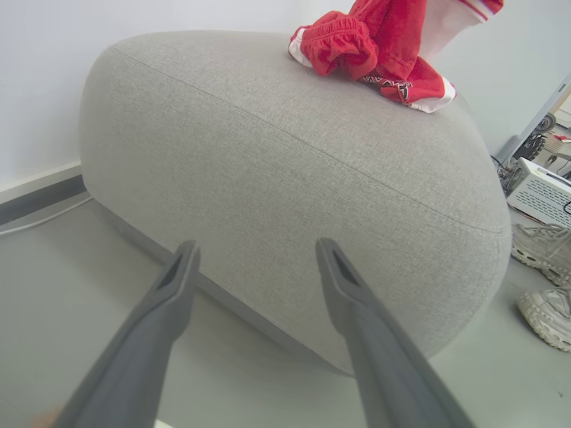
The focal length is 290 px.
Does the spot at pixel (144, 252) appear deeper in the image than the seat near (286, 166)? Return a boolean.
True
